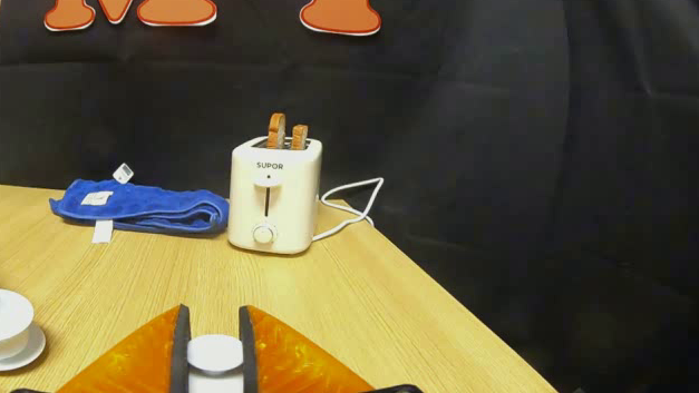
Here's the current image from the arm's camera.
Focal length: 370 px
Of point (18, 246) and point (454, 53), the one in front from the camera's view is point (18, 246).
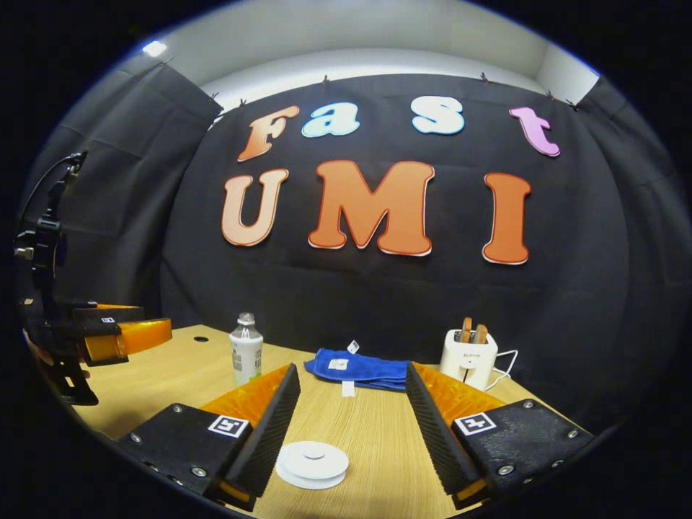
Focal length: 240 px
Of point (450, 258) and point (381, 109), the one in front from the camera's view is point (450, 258).
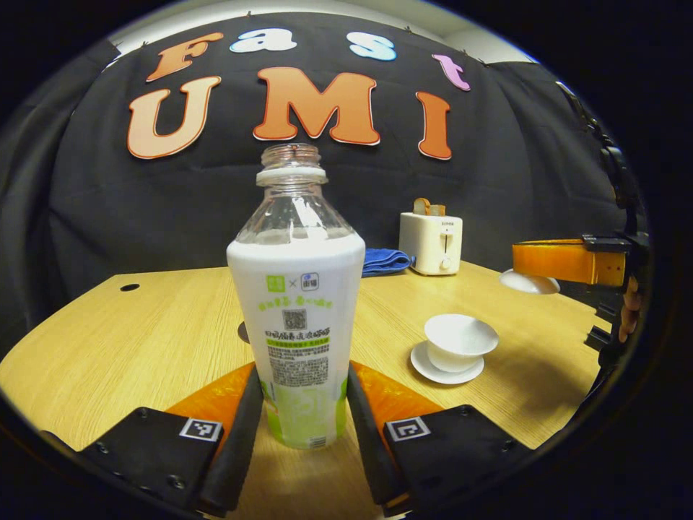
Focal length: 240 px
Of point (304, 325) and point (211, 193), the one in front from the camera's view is point (304, 325).
